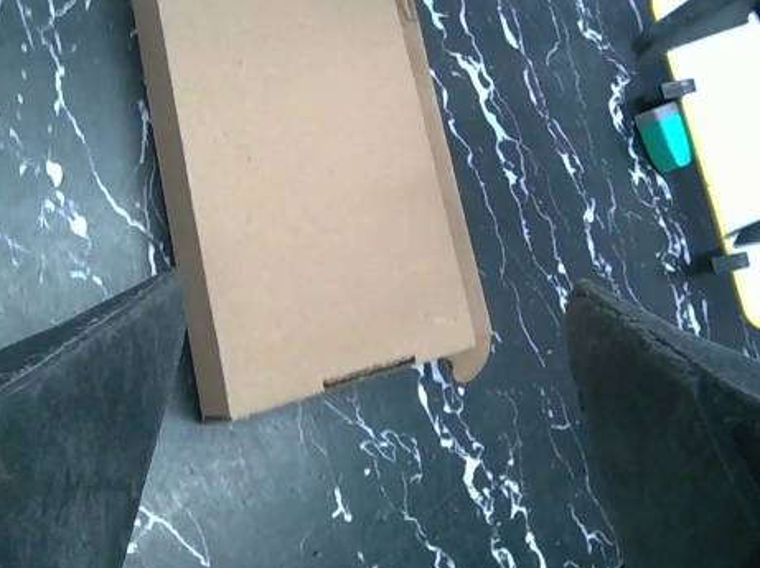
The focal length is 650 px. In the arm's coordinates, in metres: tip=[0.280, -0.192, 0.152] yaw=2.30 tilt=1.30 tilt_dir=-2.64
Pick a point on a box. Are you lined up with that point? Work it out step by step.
Box: pixel (327, 259)
Going straight down, the gripper lands at: (154, 354)
Error right in the picture ≈ 0.057 m
Error up in the picture ≈ 0.041 m
Picture right, in the arm's axes = (cos(yaw), sin(yaw)) = (cos(2.30), sin(2.30)) = (-0.666, 0.746)
Picture up, in the arm's axes = (-sin(yaw), cos(yaw)) = (-0.746, -0.666)
Move = error right × picture right + error up × picture up = 0.057 × (-0.666, 0.746) + 0.041 × (-0.746, -0.666) = (-0.069, 0.015) m
New position = tip + move = (0.280, -0.192) + (-0.069, 0.015) = (0.211, -0.177) m
Distance to move = √((-0.069)² + 0.015²) = 0.071 m
Lined up (within 0.02 m)? 0.071 ≥ 0.02, so no
